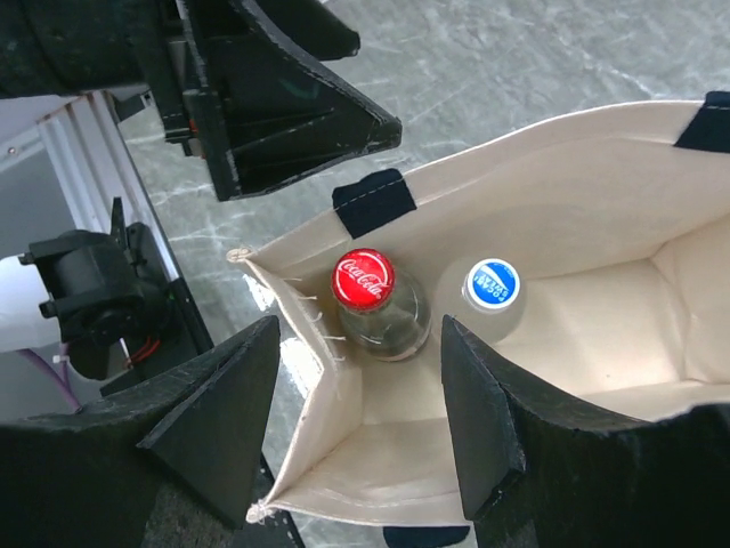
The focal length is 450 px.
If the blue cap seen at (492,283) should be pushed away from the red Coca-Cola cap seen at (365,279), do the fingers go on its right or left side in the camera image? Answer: Left.
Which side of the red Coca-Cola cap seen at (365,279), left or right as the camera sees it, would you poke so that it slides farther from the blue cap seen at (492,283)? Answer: Right.
